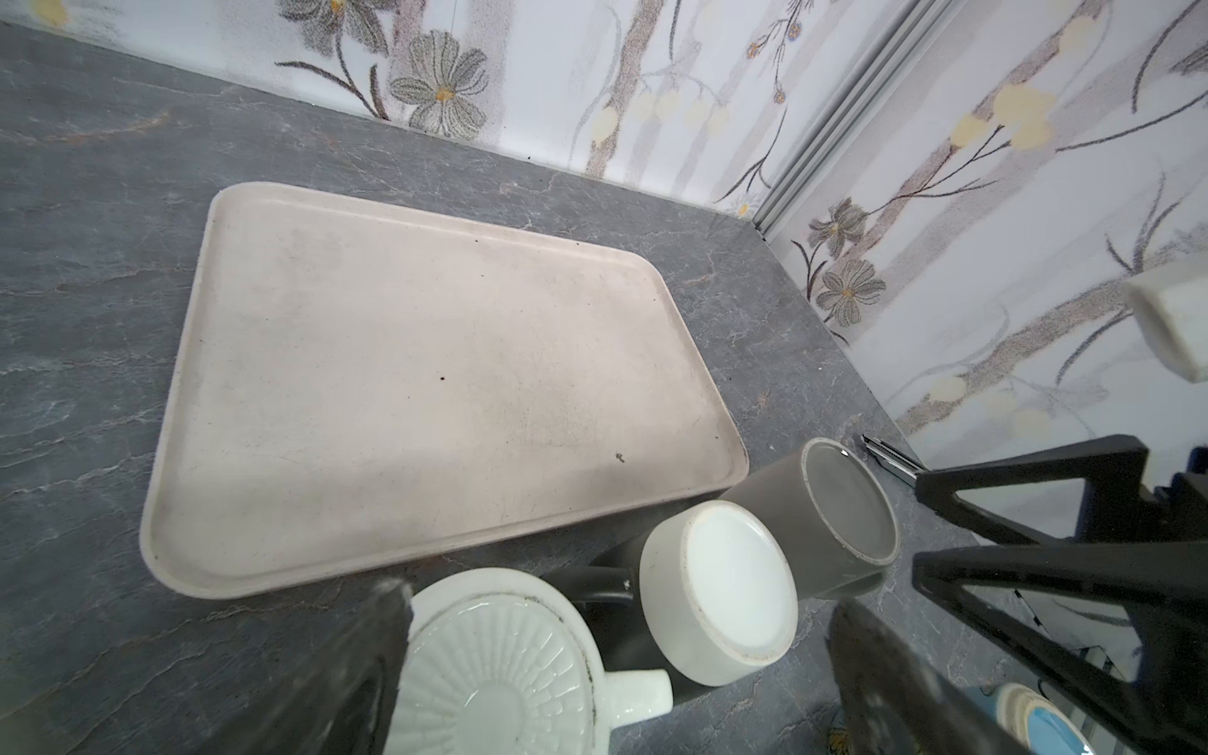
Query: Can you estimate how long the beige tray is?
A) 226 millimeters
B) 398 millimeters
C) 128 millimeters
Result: B
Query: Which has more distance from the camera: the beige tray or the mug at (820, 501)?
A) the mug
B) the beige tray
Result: B
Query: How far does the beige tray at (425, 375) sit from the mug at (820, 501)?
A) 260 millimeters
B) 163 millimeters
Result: A
